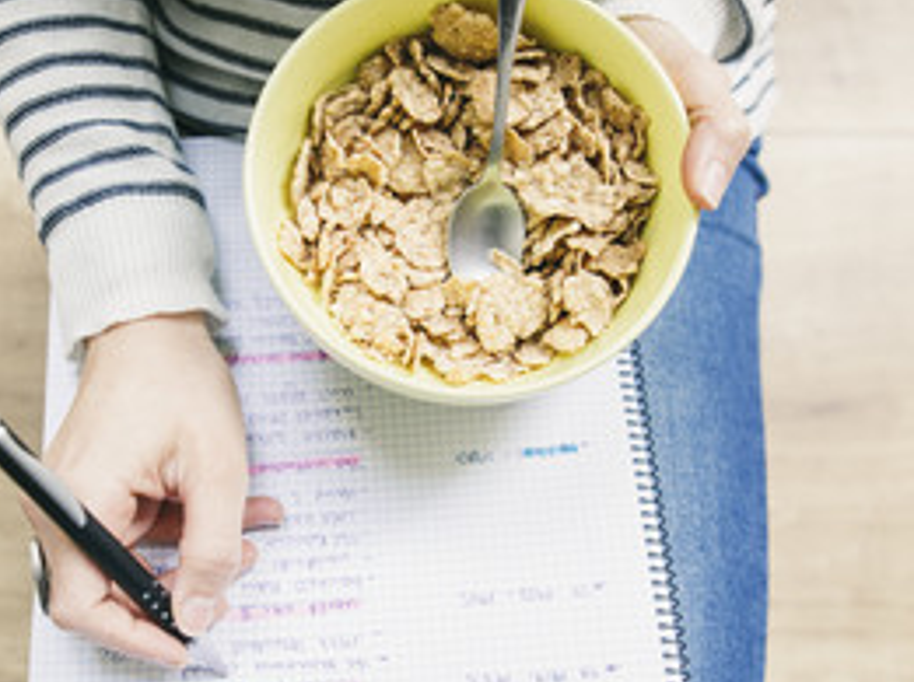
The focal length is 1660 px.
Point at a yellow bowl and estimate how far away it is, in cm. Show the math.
Pixel: (407, 19)
Endpoints: (257, 106), (695, 218)
Apparent size = √((695 − 257)² + (218 − 106)²) = 452 px
Actual size ≈ 13.3 cm
Depth = focal length × actual size / apparent size = 1660 × 13.3 / 452 = 48.8 cm
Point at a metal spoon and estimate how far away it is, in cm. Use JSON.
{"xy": [488, 190], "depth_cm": 48.7}
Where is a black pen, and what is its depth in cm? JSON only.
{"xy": [82, 526], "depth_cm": 48.8}
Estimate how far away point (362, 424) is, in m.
0.555
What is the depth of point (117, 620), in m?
0.516
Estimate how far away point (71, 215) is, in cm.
52.8
